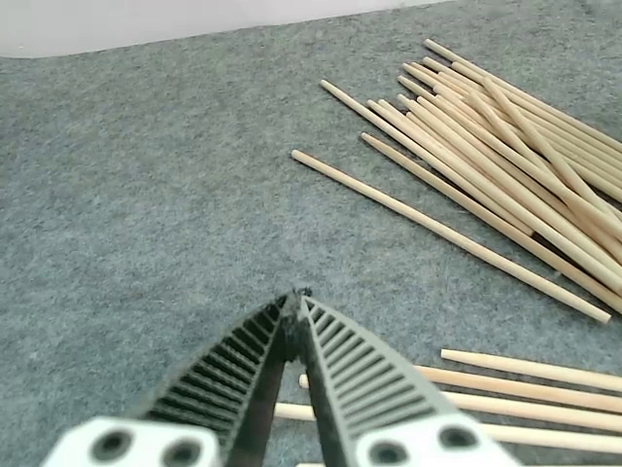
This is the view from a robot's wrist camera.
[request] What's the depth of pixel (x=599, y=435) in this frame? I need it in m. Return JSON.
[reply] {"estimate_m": 0.166}
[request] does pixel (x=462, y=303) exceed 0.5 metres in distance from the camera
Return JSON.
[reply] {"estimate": false}
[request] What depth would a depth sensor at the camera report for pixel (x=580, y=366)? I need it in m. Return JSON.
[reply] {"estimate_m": 0.181}
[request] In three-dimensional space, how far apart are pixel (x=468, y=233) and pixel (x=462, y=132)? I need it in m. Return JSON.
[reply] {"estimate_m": 0.077}
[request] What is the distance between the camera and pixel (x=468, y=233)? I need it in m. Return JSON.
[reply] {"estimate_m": 0.231}
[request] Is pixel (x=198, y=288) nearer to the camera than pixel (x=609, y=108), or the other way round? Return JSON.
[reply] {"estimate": "pixel (x=198, y=288)"}
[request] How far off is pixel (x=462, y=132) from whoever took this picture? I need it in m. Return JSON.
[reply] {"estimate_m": 0.274}
